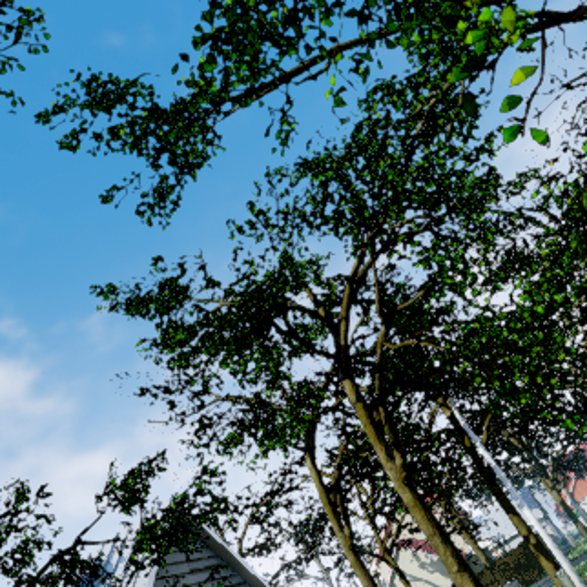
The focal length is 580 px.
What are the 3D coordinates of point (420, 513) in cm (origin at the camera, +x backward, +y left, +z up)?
(-1543, -308, -541)

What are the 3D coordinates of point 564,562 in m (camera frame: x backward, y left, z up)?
(-22.25, -9.41, -9.34)

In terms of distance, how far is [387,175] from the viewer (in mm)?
11310

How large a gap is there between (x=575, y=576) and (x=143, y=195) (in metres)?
19.9

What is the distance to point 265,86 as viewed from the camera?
477 inches

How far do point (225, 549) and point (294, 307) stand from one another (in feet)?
23.8

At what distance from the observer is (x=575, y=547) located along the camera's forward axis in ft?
166

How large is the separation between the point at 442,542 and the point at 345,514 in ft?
26.8

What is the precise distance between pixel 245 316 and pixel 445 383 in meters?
5.56

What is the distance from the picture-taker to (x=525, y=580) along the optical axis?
143 ft

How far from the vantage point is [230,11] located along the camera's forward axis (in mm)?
6013

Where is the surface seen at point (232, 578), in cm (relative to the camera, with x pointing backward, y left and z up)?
(-1480, 159, -688)

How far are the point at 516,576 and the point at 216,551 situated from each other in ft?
119

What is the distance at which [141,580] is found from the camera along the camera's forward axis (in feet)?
39.4

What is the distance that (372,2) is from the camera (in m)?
5.14

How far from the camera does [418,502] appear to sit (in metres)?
15.5

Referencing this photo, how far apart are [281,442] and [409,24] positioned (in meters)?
15.2

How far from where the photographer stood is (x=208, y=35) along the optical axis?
6.26 metres
